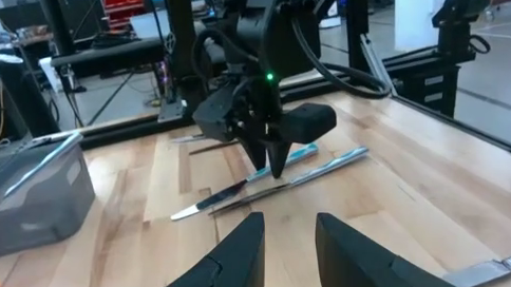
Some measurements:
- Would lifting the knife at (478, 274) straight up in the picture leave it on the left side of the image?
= no
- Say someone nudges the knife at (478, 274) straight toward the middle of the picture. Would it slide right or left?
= left
